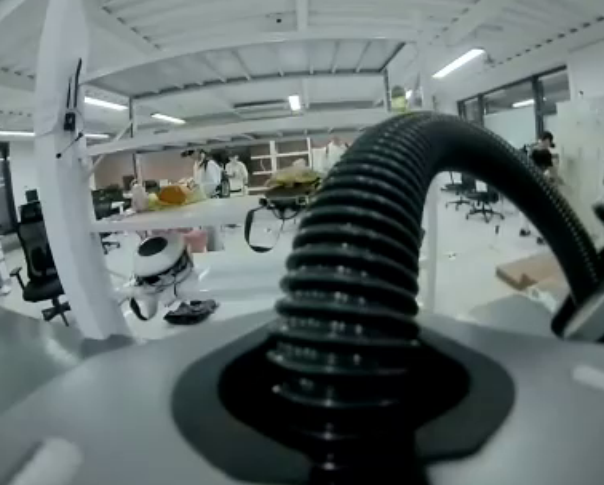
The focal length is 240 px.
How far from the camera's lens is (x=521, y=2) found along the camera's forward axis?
110.8 cm

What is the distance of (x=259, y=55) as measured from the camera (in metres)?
1.06

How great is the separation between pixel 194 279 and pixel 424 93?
5.403 feet

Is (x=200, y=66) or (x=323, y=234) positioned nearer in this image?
(x=323, y=234)

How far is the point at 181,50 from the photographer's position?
906 millimetres

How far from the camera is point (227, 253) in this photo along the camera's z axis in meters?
1.78

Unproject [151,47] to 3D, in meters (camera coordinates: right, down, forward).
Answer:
(-1.979, -2.246, 2.149)

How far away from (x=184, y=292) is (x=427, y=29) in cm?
376.8

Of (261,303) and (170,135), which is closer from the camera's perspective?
(170,135)

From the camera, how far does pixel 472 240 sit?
2.89 metres

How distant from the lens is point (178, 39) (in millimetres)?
2139

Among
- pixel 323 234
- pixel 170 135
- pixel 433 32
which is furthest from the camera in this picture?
pixel 433 32

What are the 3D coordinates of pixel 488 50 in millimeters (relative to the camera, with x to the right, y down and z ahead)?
(3005, -2989, 2390)

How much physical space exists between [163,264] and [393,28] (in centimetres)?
333.0

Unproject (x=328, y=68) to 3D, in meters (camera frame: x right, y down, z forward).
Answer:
(0.153, -1.158, 1.335)

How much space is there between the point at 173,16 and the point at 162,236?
2.28m

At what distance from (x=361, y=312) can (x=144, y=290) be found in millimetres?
1563

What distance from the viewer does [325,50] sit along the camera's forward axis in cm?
104.0

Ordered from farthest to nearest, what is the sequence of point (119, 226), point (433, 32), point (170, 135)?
point (433, 32), point (119, 226), point (170, 135)

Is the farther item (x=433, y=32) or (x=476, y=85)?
(x=476, y=85)

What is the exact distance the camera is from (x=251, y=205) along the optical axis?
1261mm

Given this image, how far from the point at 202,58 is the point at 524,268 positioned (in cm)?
295.4

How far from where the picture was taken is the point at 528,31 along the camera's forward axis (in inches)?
62.91
